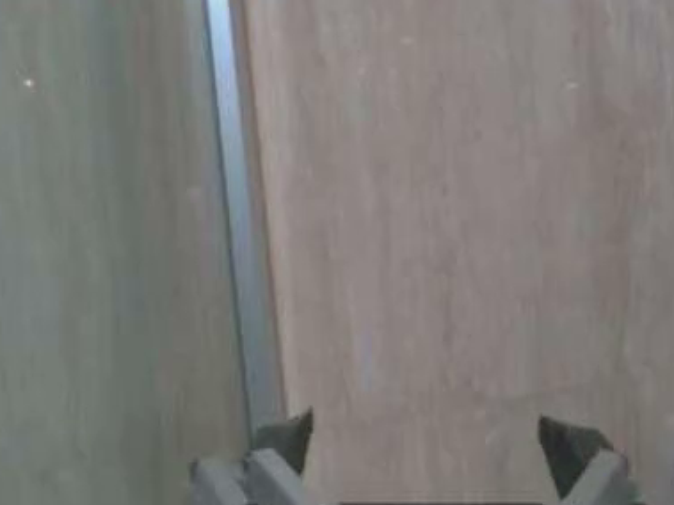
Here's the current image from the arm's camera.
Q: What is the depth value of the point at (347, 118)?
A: 58.1 cm.
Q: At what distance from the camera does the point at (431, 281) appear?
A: 56.4 cm.
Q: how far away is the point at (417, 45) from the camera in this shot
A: 56.8 cm.
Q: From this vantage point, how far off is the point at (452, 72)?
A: 56.1 cm.
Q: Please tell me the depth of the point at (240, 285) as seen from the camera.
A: 57.0 cm.
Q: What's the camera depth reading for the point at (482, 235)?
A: 55.5 cm.
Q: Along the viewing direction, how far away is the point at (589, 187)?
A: 53.7 cm.
